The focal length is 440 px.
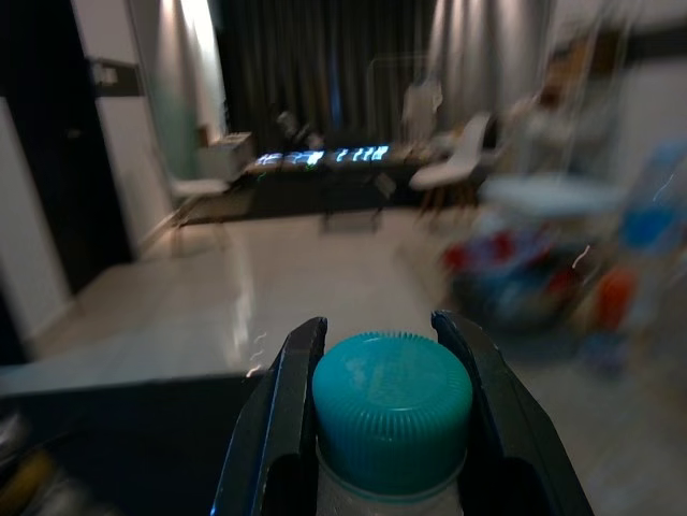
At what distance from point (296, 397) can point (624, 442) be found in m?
0.385

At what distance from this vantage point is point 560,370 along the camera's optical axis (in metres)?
0.432

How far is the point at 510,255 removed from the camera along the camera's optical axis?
1.632 ft

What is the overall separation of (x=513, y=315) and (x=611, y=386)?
0.353ft

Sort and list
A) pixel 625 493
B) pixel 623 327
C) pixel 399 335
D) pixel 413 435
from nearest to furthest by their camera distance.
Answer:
1. pixel 413 435
2. pixel 399 335
3. pixel 625 493
4. pixel 623 327

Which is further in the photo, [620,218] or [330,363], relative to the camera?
[620,218]

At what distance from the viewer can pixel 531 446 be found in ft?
0.209

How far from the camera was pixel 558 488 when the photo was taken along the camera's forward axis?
0.060 meters

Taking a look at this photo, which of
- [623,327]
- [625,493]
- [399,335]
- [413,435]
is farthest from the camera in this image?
[623,327]

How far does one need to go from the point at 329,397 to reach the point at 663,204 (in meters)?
0.507

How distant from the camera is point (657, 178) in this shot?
0.447m

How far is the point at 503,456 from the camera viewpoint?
62 millimetres

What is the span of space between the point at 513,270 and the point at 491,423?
0.410 metres

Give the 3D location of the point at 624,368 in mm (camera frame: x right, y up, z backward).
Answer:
(277, -114, -428)

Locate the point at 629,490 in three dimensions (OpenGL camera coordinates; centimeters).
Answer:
(20.3, -16.9, -30.9)

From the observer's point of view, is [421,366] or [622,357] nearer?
[421,366]

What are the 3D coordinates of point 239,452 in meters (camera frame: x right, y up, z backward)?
(-0.015, -0.029, -0.064)

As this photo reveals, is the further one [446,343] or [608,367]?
[608,367]

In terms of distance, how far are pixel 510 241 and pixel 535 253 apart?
0.168 feet

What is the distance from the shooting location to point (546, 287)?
0.445 metres

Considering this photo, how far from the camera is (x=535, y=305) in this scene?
0.449 m

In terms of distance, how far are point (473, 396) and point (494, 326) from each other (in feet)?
1.438

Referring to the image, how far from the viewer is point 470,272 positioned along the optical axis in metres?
0.477
